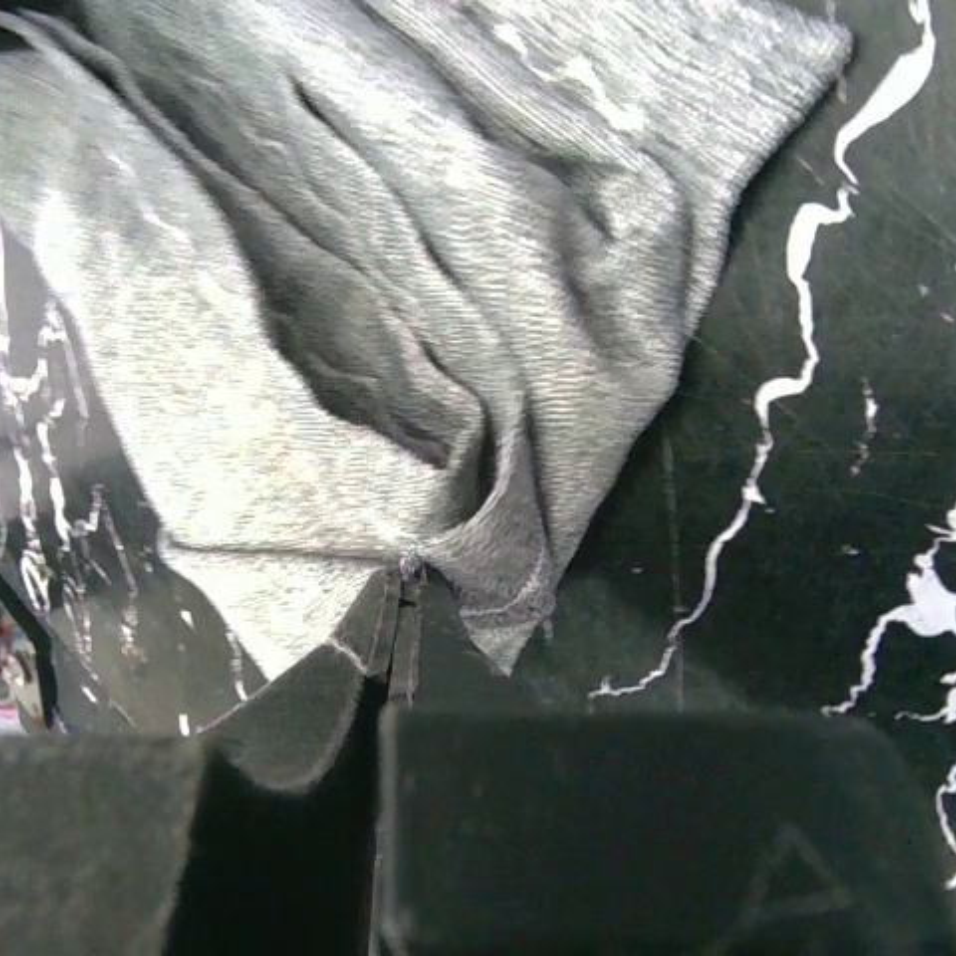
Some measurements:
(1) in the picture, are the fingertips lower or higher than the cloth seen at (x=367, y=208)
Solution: In the picture, the fingertips appear lower than the cloth seen at (x=367, y=208).
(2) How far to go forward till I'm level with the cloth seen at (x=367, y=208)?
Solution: The cloth seen at (x=367, y=208) lies ahead of the gripper tips, along the gripper axis, by 57 millimetres.
